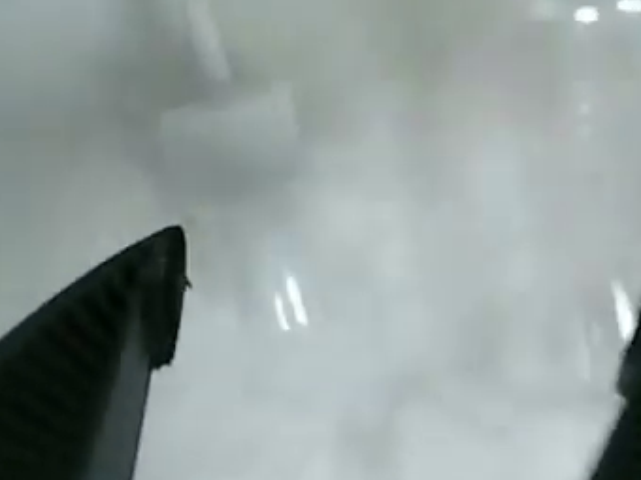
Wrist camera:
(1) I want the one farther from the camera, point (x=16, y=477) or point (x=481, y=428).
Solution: point (x=481, y=428)
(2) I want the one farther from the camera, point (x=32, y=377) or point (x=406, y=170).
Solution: point (x=406, y=170)
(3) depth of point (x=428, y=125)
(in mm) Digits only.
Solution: 174
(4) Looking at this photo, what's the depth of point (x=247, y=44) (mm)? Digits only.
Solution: 166
